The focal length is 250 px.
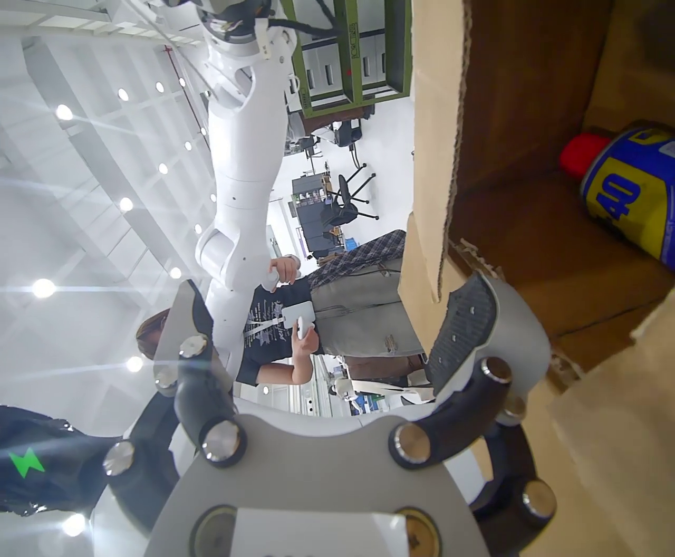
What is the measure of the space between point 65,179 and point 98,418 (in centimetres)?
341.5

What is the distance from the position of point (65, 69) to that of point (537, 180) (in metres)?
5.751

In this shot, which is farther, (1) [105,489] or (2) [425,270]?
(1) [105,489]

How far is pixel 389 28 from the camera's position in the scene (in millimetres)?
1332

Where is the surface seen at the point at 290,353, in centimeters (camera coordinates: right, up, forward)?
(-13.0, -29.9, 91.8)

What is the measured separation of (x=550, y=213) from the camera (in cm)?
17.6

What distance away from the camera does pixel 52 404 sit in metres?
2.904

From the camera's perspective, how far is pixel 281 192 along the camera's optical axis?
16.238 feet

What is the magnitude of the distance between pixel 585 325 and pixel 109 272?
5241mm

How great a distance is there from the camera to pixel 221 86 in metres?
0.280

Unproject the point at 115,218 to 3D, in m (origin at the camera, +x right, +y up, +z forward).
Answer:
(-3.447, 0.866, 4.038)

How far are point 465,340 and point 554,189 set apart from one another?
0.634 feet

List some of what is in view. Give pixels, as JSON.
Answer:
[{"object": "can", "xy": [627, 194]}]

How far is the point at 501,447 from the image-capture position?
2.70 inches

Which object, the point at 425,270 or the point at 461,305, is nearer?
the point at 461,305

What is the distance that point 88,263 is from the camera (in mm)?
3658

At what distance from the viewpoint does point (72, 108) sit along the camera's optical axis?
11.066 ft

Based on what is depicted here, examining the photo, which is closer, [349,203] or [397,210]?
[397,210]
